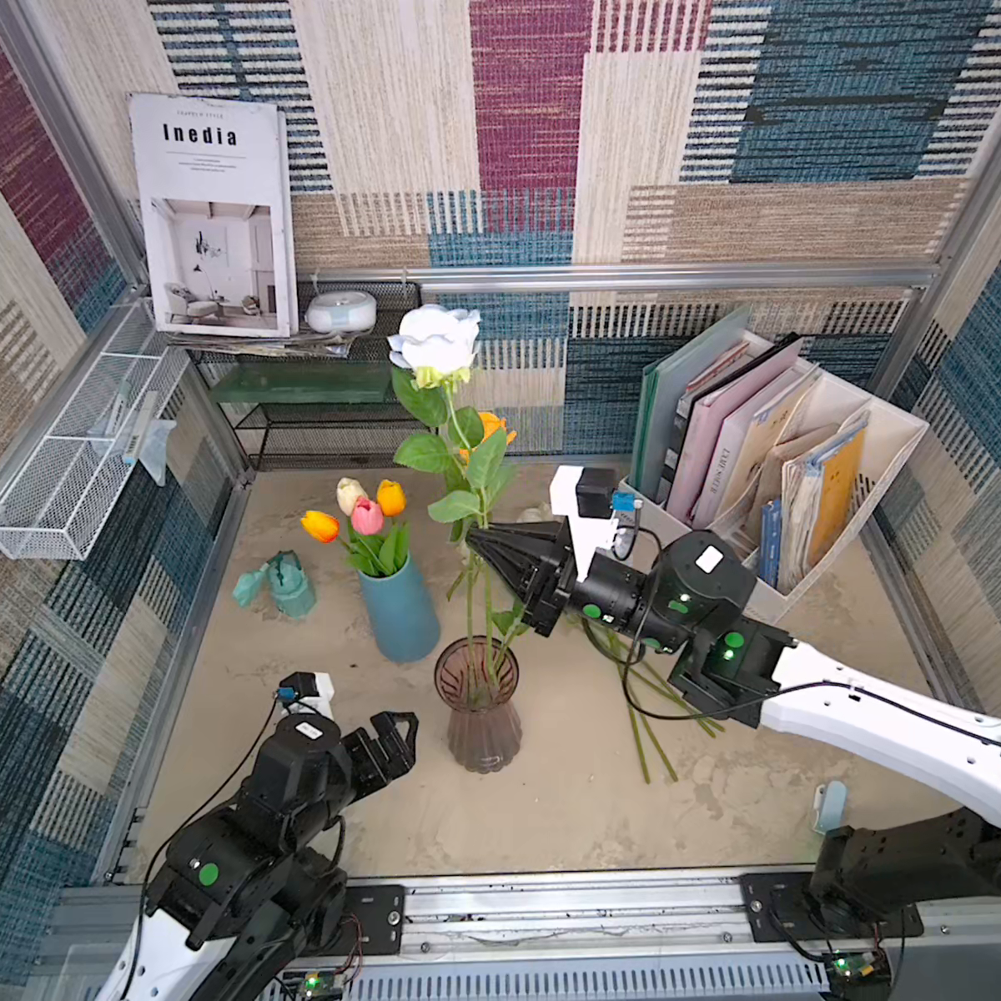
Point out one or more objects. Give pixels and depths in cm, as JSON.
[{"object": "blue cylindrical vase", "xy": [397, 598], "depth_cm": 81.3}, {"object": "orange red tulip", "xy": [324, 527], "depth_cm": 74.3}, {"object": "green folder", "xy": [649, 454], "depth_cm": 101.0}, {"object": "pink book", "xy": [696, 456], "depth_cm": 93.4}, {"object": "teal small watering can", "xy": [282, 581], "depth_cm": 95.5}]
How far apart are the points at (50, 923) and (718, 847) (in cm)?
81.4
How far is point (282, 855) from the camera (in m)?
0.53
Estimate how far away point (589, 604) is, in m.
0.53
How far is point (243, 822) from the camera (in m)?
0.54
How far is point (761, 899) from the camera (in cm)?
75.8
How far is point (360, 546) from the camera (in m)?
0.77
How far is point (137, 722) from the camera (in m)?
0.93
